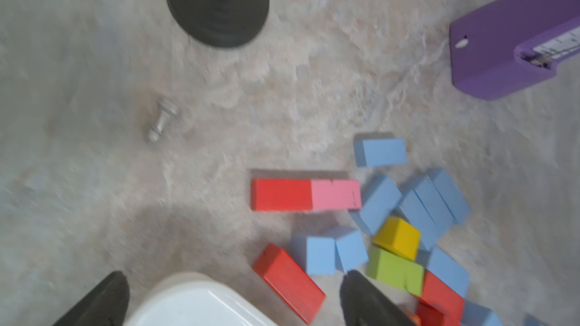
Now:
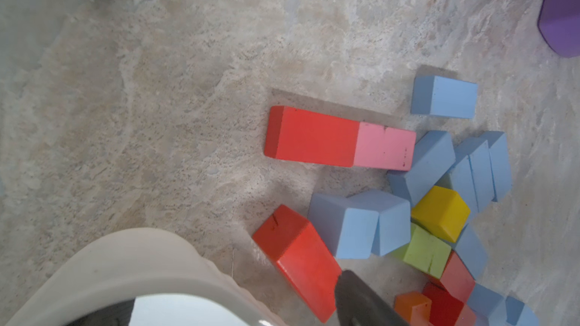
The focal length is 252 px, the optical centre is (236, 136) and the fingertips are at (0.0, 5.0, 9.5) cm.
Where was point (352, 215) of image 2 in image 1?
[313, 243]
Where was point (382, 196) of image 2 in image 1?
[342, 229]
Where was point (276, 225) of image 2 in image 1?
[266, 257]
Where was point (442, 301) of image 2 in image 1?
[429, 315]
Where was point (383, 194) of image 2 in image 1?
[345, 227]
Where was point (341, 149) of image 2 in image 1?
[301, 200]
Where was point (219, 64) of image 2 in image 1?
[216, 161]
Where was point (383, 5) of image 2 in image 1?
[316, 104]
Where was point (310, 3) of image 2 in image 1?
[266, 116]
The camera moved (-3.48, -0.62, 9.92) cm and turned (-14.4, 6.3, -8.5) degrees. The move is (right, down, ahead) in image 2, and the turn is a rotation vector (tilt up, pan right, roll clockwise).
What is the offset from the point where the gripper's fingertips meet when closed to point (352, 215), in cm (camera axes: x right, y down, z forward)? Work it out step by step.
In image 1: (313, 243)
Lens distortion: small
Without the rotation = (313, 243) rotated by (14.4, -6.3, 8.5) degrees = (269, 180)
Parallax in x = 269 - 352 = -83 px
Pixels from centre = 269 - 236 = 33 px
Depth = (focal length * move right - pixels from centre * move ahead) / parallax = (252 * (-3.48) - 33 * 9.92) / (-83) = (-876.96 - 327.36) / (-83) = -1204.32 / (-83) = 14.5 cm
Right of the camera: about 6.7 cm
Down from the camera: about 4.3 cm
From the fingertips = (right, down, depth) - fingertips = (6.7, 4.3, 14.5) - (0.0, 5.0, 9.5) = (6.7, -0.7, 5.0) cm
Would closing now pinch that exact spot? no
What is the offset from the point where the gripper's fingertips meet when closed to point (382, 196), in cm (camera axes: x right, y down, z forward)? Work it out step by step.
In image 1: (342, 229)
Lens distortion: small
Without the rotation = (342, 229) rotated by (14.4, -6.3, 8.5) degrees = (296, 171)
Parallax in x = 296 - 382 = -86 px
Pixels from centre = 296 - 236 = 60 px
Depth = (focal length * move right - pixels from centre * move ahead) / parallax = (252 * (-3.48) - 60 * 9.92) / (-86) = (-876.96 - 595.2) / (-86) = -1472.16 / (-86) = 17.1 cm
Right of the camera: about 10.0 cm
Down from the camera: about 3.8 cm
From the fingertips = (right, down, depth) - fingertips = (10.0, 3.8, 17.1) - (0.0, 5.0, 9.5) = (10.0, -1.2, 7.6) cm
Would closing now pinch that exact spot? no
